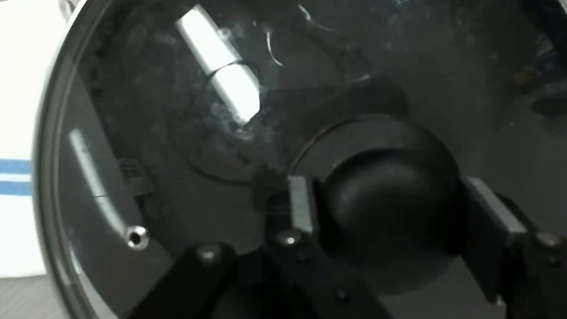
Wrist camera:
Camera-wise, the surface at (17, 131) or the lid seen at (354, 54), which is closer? Looks like the lid seen at (354, 54).
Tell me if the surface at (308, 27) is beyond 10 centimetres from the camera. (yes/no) yes
